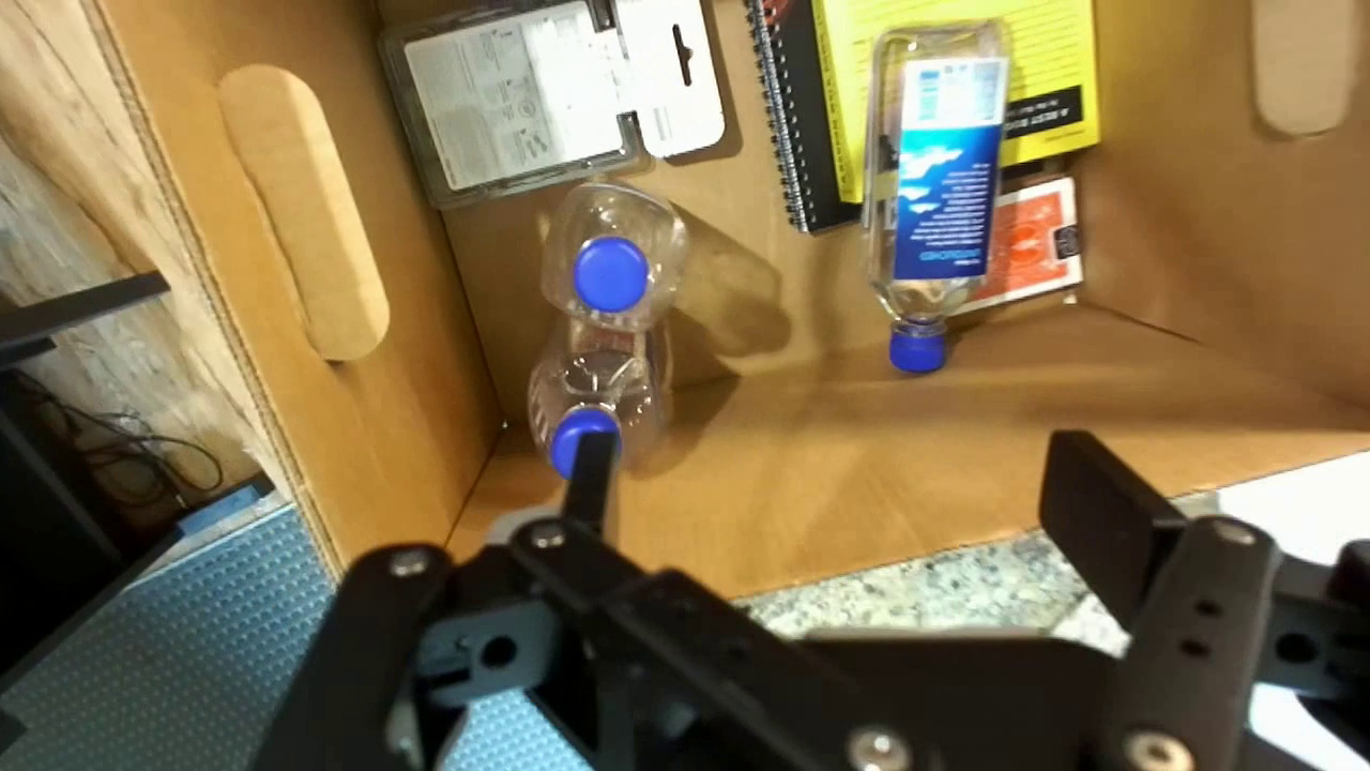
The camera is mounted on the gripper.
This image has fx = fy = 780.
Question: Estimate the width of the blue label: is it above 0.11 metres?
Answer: nope

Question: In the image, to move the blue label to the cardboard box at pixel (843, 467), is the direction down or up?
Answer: down

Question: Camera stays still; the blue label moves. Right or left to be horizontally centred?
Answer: left

